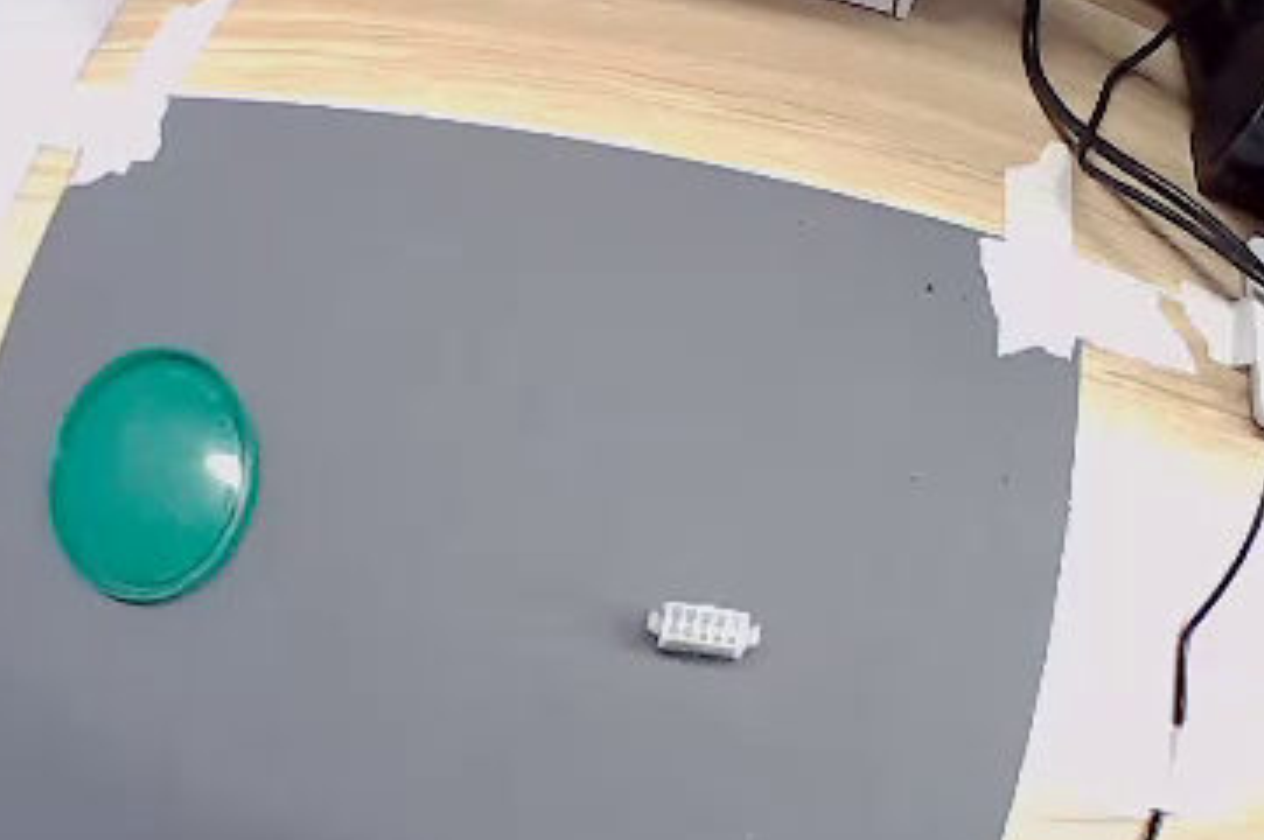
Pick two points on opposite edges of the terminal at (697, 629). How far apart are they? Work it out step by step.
True size ~ 3.1 cm
Endpoints: (645, 623), (756, 637)
Apparent size = sqrt((756 - 645)**2 + (637 - 623)**2) = 112 px
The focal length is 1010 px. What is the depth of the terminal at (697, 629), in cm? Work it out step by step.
Distance = focal length * true size / apparent size = 1010 * 3.1 / 112 = 28.0 cm
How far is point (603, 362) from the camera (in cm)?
30.9
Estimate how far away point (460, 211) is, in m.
0.330
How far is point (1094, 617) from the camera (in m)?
0.272
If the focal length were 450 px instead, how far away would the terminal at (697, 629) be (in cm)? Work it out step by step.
Distance = focal length * true size / apparent size = 450 * 3.1 / 112 = 12.5 cm
